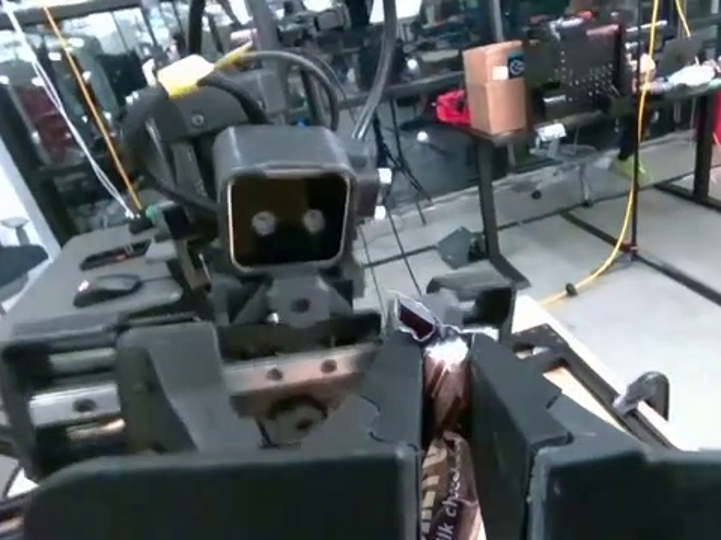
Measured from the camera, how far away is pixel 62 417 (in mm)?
162

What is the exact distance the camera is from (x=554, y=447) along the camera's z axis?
5.8cm

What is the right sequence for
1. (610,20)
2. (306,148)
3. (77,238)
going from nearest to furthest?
(306,148) < (77,238) < (610,20)

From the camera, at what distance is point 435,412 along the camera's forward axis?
0.092 meters

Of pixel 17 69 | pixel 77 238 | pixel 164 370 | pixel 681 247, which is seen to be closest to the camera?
pixel 164 370

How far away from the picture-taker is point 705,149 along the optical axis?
2.658 m

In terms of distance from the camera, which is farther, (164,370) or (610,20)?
(610,20)

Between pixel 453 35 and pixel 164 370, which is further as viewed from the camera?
pixel 453 35

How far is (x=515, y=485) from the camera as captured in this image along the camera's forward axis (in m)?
0.072

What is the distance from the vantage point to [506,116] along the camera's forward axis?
7.037 feet

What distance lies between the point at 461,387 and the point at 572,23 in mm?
2244

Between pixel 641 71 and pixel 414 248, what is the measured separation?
5.225ft

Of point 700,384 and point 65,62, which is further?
point 65,62

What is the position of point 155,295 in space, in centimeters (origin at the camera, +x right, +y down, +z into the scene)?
(-39.5, 5.0, 99.0)

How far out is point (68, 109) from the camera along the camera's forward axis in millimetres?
3173

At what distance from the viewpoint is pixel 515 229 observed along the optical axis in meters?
3.004

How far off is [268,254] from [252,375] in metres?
0.045

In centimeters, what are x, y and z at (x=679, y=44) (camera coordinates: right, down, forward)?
(158.8, -112.6, 226.4)

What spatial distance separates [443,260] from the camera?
2.870 meters

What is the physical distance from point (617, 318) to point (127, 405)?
2198 mm

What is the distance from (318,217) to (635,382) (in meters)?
0.483

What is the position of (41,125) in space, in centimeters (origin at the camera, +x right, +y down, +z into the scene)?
(-197.0, -89.8, 320.6)

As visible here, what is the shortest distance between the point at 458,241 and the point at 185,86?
2761mm
